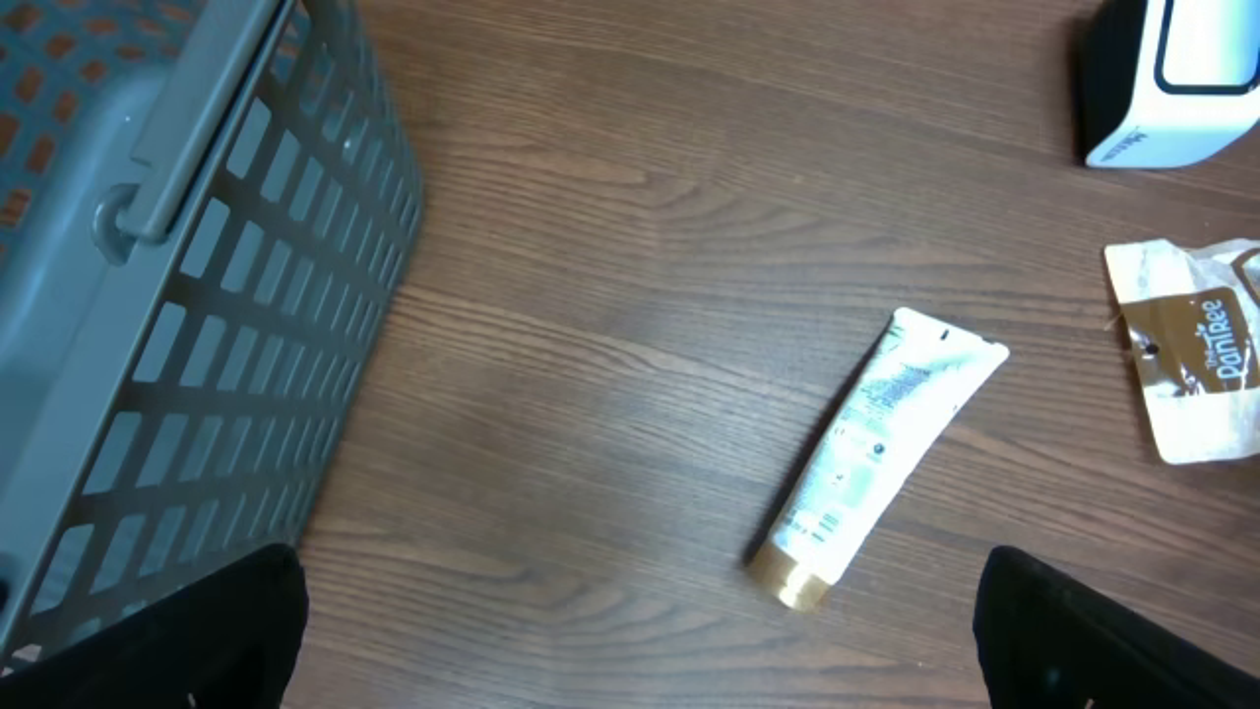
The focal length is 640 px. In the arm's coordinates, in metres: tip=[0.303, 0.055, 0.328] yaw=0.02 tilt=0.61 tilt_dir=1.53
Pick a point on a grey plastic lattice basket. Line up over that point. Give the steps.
Grey plastic lattice basket: pixel (211, 174)
Where the gripper would land: (607, 484)
Gap right in the picture ≈ -0.123 m
Gap up in the picture ≈ 0.100 m
Picture right, in the arm's axes = (cos(yaw), sin(yaw)) = (cos(0.02), sin(0.02)) = (1.000, 0.020)
Picture up, in the arm's axes = (-sin(yaw), cos(yaw)) = (-0.020, 1.000)
Move = gap right × picture right + gap up × picture up = -0.123 × (1.000, 0.020) + 0.100 × (-0.020, 1.000) = (-0.125, 0.098) m
New position = tip + move = (0.303, 0.055) + (-0.125, 0.098) = (0.178, 0.153) m
Length of the move = √((-0.125)² + 0.098²) = 0.159 m
Lined up to begin with (within 0.02 m)? 0.159 ≥ 0.02, so no
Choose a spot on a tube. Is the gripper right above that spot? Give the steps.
Tube: pixel (934, 361)
Where the gripper would land: (607, 484)
Gap right in the picture ≈ 0.208 m
Gap up in the picture ≈ 0.083 m
Picture right, in the arm's axes = (cos(yaw), sin(yaw)) = (cos(0.02), sin(0.02)) = (1.000, 0.020)
Picture up, in the arm's axes = (-sin(yaw), cos(yaw)) = (-0.020, 1.000)
Move = gap right × picture right + gap up × picture up = 0.208 × (1.000, 0.020) + 0.083 × (-0.020, 1.000) = (0.206, 0.087) m
New position = tip + move = (0.303, 0.055) + (0.206, 0.087) = (0.509, 0.142) m
Length of the move = √(0.206² + 0.087²) = 0.224 m
Lined up (within 0.02 m)? 0.224 ≥ 0.02, so no
